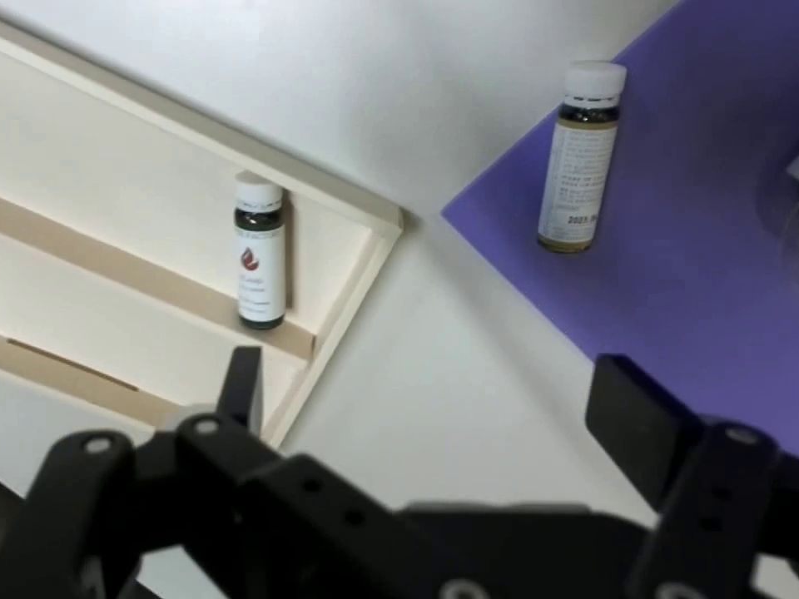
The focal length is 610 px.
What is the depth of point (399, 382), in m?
0.347
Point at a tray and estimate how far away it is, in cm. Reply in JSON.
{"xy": [96, 174], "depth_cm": 29.7}
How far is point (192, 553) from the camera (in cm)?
11.6
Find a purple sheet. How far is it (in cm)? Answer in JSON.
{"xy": [678, 349], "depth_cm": 31.8}
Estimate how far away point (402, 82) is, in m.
0.264
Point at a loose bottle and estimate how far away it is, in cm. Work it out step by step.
Pixel: (578, 171)
Endpoints: (565, 252), (596, 62)
Size in the image = sqrt((596 - 565)^2 + (252 - 62)^2) = 193 px
Real size ≈ 8.3 cm
Distance = focal length * real size / size in the image = 610 * 8.3 / 193 = 26.2 cm
